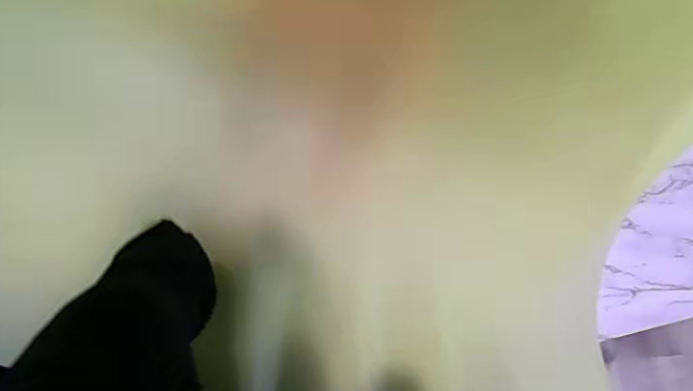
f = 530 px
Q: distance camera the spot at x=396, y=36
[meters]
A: The depth is 0.164 meters.
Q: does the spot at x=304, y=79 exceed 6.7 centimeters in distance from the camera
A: Yes.
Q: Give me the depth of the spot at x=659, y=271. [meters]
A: 0.366 meters from the camera.
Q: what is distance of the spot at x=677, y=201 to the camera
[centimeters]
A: I'd estimate 29.3 centimeters.
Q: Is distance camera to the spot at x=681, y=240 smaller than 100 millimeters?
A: No.
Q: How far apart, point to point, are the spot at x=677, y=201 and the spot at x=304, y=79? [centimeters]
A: roughly 23.0 centimeters
